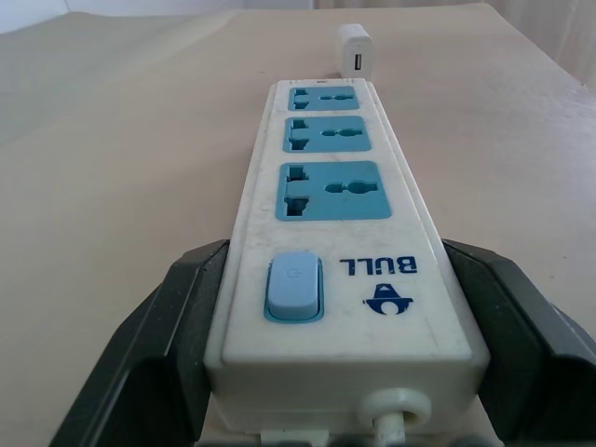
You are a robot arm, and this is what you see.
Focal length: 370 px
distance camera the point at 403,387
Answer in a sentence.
Along the camera's viewing axis, the point at 403,387 is 0.070 metres out.
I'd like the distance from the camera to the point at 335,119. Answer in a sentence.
In this image, the depth of the point at 335,119 is roughly 0.156 metres.
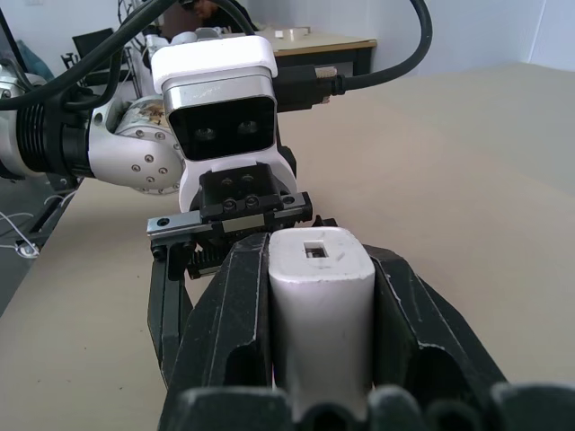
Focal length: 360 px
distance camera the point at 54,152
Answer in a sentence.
Along the camera's viewing axis, the point at 54,152 is 0.228 metres out.
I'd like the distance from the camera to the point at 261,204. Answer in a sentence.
In this image, the depth of the point at 261,204 is roughly 0.156 metres.
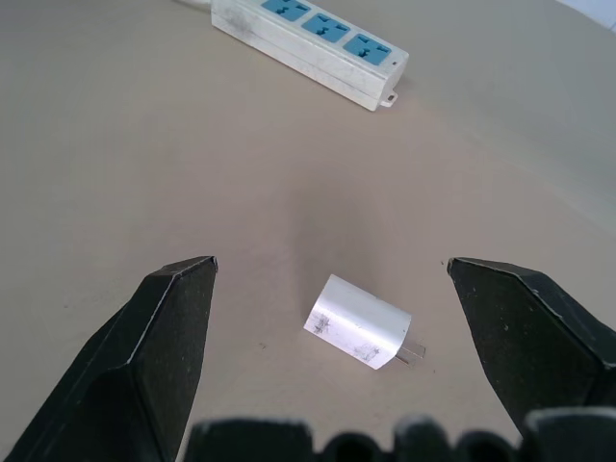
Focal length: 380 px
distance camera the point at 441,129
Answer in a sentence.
Along the camera's viewing axis, the point at 441,129 is 0.330 metres out.
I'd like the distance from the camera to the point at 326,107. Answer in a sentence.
In this image, the depth of the point at 326,107 is roughly 0.315 metres.
